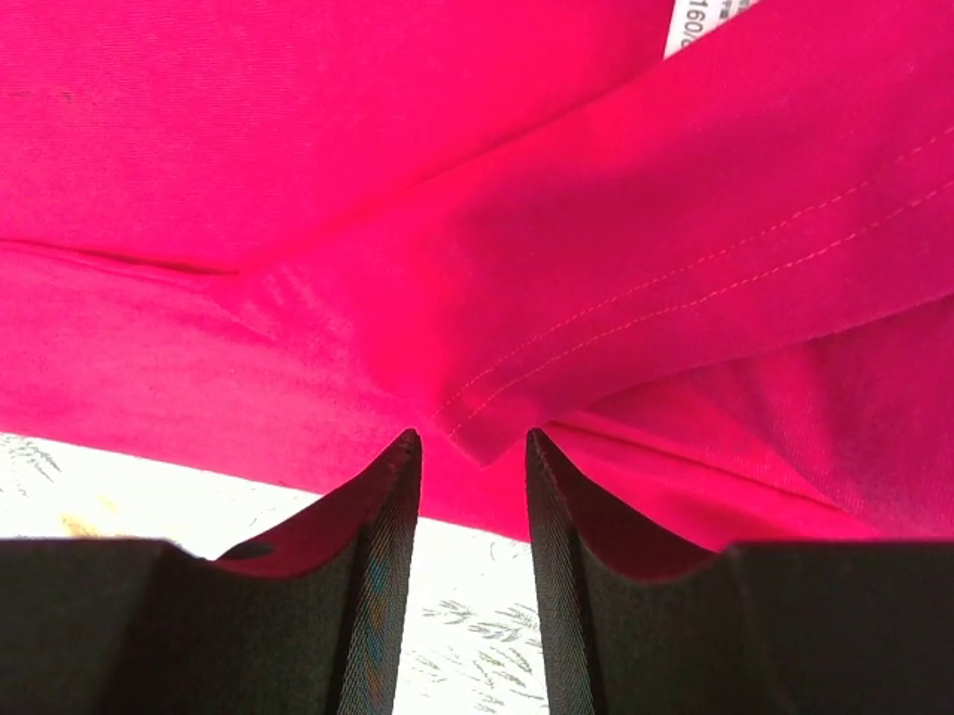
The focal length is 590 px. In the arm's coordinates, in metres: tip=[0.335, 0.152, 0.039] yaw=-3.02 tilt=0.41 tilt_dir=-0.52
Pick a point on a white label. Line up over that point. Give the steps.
White label: at (701, 23)
Going straight down, the gripper lands at: (492, 400)
Offset right in the picture ≈ 0.035 m
Offset up in the picture ≈ 0.092 m
Picture right, in the arm's axes = (cos(yaw), sin(yaw)) = (cos(-3.02), sin(-3.02)) = (-0.993, -0.121)
Picture up, in the arm's axes = (-sin(yaw), cos(yaw)) = (0.121, -0.993)
Move = offset right · picture right + offset up · picture up = 0.035 · (-0.993, -0.121) + 0.092 · (0.121, -0.993) = (-0.024, -0.096) m
New position = tip + move = (0.335, 0.152) + (-0.024, -0.096) = (0.311, 0.056) m
Length of the move = √((-0.024)² + (-0.096)²) = 0.099 m
Already lined up (within 0.02 m)? 0.099 ≥ 0.02, so no
